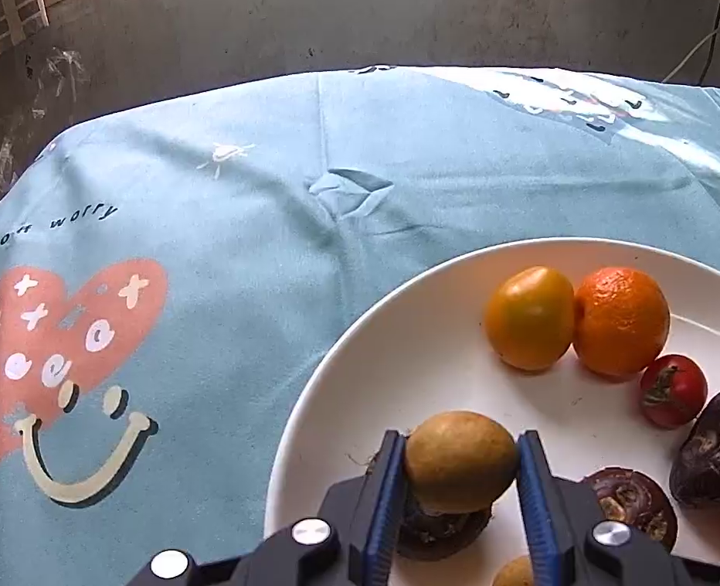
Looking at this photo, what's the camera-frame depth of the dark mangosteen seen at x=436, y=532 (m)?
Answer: Around 0.133 metres
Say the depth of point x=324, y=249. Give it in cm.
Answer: Around 24.2 centimetres
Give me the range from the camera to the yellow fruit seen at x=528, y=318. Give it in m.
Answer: Around 0.176 metres
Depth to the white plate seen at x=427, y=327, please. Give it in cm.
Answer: Around 19.1 centimetres
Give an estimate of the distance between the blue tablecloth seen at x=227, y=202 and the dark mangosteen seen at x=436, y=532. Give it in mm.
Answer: Around 222 millimetres
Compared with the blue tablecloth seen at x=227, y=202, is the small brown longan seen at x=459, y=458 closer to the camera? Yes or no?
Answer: Yes
